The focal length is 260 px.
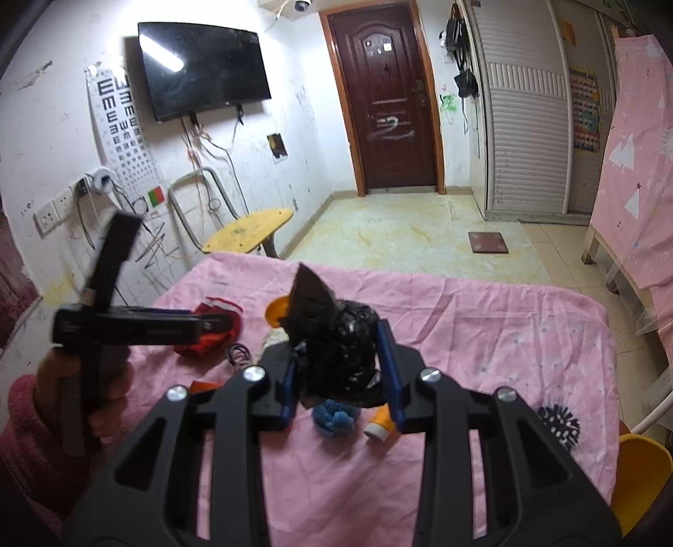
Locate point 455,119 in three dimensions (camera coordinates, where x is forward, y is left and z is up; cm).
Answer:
(189.8, -103.3, 131.5)

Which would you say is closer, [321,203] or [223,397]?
[223,397]

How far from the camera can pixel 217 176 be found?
113.3 centimetres

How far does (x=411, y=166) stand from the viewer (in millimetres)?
2345

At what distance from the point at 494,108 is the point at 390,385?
1936 mm

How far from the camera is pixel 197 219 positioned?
1076mm

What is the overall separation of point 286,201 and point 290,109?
0.812m

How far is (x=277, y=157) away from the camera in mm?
1718

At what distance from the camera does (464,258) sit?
1.474m

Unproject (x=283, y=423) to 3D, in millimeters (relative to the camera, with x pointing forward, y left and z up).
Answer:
(64, 17, -46)

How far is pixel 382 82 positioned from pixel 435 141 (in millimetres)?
745

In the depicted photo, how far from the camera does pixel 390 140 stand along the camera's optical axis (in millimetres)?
2258

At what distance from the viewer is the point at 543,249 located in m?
1.353

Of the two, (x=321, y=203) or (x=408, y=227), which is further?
(x=321, y=203)

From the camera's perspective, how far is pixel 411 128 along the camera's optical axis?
83.96 inches

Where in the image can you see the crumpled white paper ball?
(276, 337)

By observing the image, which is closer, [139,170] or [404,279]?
[404,279]

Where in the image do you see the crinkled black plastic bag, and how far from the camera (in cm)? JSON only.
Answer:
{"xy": [337, 349], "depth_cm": 9.4}

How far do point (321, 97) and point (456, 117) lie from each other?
1.272 m
